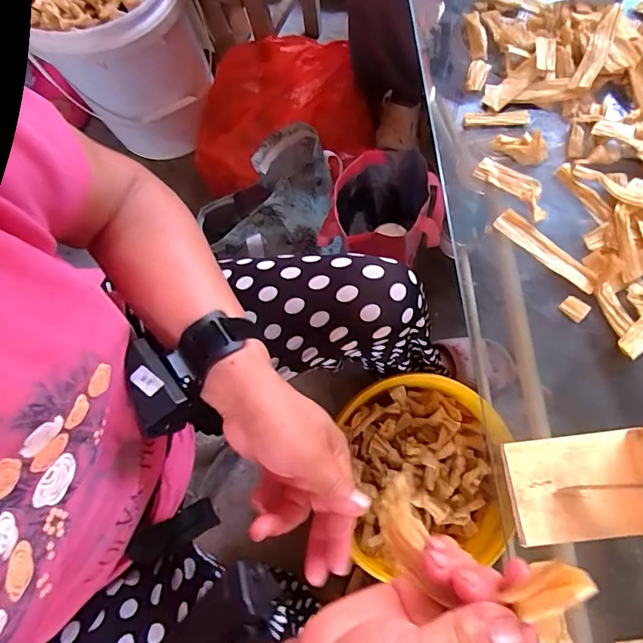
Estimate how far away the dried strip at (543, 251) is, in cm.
45.8
